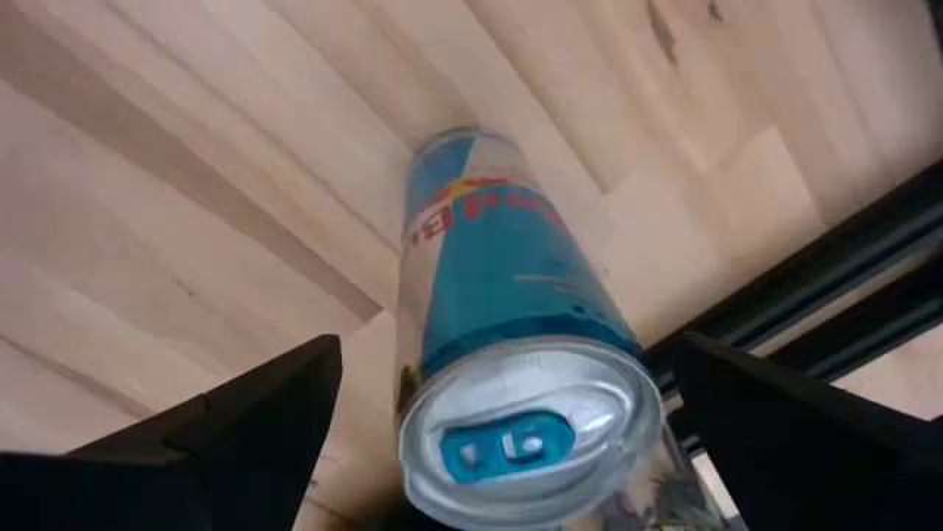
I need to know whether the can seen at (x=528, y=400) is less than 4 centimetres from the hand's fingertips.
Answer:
yes
